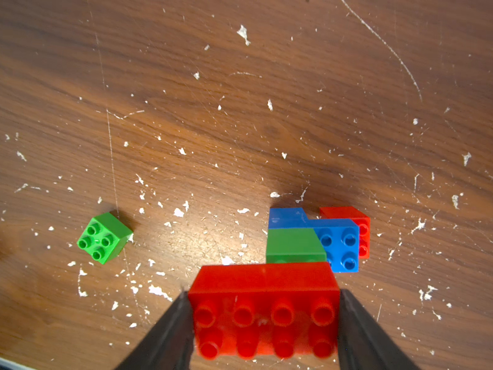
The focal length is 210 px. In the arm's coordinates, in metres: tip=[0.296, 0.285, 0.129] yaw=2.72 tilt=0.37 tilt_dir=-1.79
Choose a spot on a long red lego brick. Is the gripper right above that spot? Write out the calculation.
Long red lego brick: pixel (264, 309)
Where the gripper would land: (260, 305)
Offset right in the image ≈ 0.003 m
Offset up in the image ≈ 0.007 m
Image right, in the arm's axes = (cos(yaw), sin(yaw)) = (cos(2.72), sin(2.72)) = (-0.912, 0.409)
Image up, in the arm's axes = (-sin(yaw), cos(yaw)) = (-0.409, -0.912)
Move = offset right × image right + offset up × image up = 0.003 × (-0.912, 0.409) + 0.007 × (-0.409, -0.912) = (-0.006, -0.005) m
New position = tip + move = (0.296, 0.285) + (-0.006, -0.005) = (0.290, 0.280) m
Distance to move = √((-0.006)² + (-0.005)²) = 0.008 m
Lined up (within 0.02 m)? 0.008 < 0.02, so yes
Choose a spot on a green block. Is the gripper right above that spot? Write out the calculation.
Green block: pixel (104, 238)
Where the gripper would land: (260, 305)
Offset right in the image ≈ -0.151 m
Offset up in the image ≈ -0.004 m
Image right, in the arm's axes = (cos(yaw), sin(yaw)) = (cos(2.72), sin(2.72)) = (-0.912, 0.409)
Image up, in the arm's axes = (-sin(yaw), cos(yaw)) = (-0.409, -0.912)
Move = offset right × image right + offset up × image up = -0.151 × (-0.912, 0.409) + (-0.004) × (-0.409, -0.912) = (0.139, -0.058) m
New position = tip + move = (0.296, 0.285) + (0.139, -0.058) = (0.435, 0.227) m
Distance to move = √(0.139² + (-0.058)²) = 0.151 m
Lined up (within 0.02 m)? 0.151 ≥ 0.02, so no
